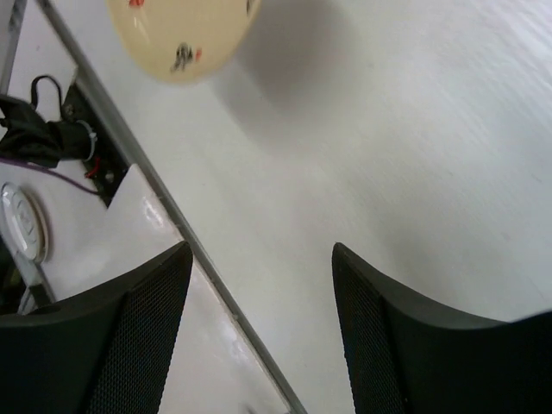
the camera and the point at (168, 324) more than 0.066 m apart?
Yes
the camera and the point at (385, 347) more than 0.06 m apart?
Yes
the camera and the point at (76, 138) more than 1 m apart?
No
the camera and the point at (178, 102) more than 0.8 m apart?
No
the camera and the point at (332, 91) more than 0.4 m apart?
No
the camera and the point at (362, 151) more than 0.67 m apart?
No
